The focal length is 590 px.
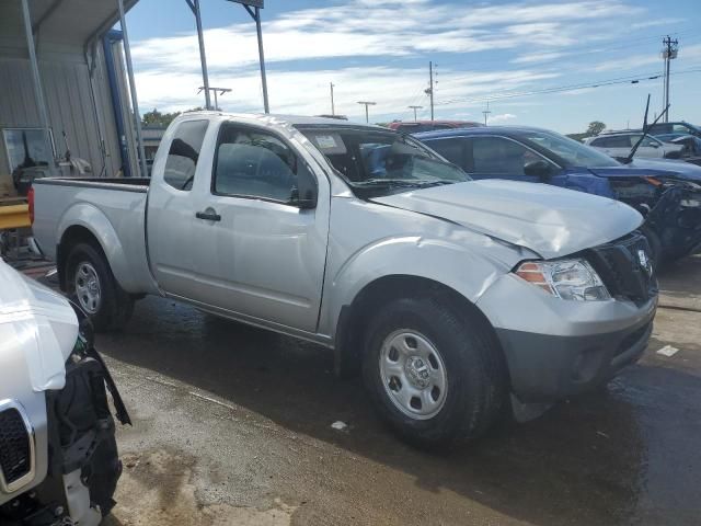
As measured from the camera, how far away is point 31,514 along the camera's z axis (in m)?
1.88

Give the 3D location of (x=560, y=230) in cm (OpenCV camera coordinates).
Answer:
(108, -17, 305)

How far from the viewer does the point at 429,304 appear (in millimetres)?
3062

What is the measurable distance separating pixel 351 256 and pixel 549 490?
1.57 meters

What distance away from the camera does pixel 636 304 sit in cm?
310

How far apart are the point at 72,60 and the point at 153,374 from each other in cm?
1417

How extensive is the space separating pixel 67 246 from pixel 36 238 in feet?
1.91

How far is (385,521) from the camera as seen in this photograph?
2654 mm

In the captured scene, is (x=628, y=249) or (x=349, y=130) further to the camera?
(x=349, y=130)

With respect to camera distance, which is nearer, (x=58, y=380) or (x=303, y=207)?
(x=58, y=380)

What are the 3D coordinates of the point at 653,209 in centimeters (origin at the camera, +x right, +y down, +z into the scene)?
(315, -55, 617)

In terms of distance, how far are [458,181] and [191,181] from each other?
1.94m

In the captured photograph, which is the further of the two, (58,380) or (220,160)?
(220,160)

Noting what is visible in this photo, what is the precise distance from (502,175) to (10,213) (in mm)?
7077

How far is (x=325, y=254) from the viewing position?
11.5 feet

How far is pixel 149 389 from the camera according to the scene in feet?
13.7

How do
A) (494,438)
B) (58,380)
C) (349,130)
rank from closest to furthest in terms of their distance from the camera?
(58,380), (494,438), (349,130)

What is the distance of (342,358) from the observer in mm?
3438

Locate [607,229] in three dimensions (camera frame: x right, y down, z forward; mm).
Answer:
(1392, -181, 3217)

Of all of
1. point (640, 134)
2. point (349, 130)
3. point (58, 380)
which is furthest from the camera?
point (640, 134)

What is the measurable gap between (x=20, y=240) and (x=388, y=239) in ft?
27.3

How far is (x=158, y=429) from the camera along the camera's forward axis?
357cm

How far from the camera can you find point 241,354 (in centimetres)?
483
